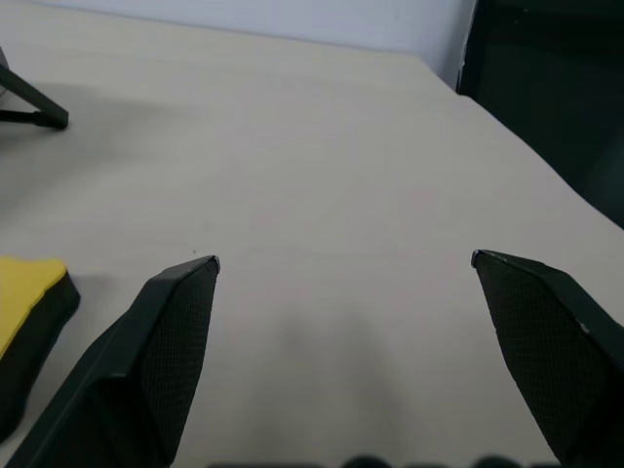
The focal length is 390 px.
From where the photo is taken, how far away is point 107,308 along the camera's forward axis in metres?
0.16

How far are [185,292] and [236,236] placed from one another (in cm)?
12.3

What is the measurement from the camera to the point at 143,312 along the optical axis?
0.07 metres

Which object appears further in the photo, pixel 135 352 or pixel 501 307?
pixel 501 307

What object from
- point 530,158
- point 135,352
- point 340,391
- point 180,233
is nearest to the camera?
point 135,352

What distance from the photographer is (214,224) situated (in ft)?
0.68

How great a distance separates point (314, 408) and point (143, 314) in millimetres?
81

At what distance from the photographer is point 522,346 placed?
0.262 ft

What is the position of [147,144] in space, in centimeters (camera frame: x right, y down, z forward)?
(-11.3, -6.3, 27.1)

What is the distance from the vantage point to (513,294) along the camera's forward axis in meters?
0.08

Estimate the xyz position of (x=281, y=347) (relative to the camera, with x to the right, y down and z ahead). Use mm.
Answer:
(-10, 43, 145)

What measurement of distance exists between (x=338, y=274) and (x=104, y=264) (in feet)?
0.36

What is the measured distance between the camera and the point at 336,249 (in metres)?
0.20

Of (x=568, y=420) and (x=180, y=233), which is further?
(x=180, y=233)

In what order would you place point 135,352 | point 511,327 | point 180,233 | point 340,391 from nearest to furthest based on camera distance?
point 135,352 → point 511,327 → point 340,391 → point 180,233

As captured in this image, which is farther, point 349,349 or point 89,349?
point 349,349

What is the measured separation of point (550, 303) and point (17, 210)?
23.4cm

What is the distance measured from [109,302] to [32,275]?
3.0 centimetres

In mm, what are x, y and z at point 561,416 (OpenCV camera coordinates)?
(46, 33, 68)

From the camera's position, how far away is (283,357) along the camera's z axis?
0.14 m

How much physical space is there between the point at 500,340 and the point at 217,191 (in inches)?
7.13

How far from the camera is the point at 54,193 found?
0.21 meters

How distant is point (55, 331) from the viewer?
143 millimetres
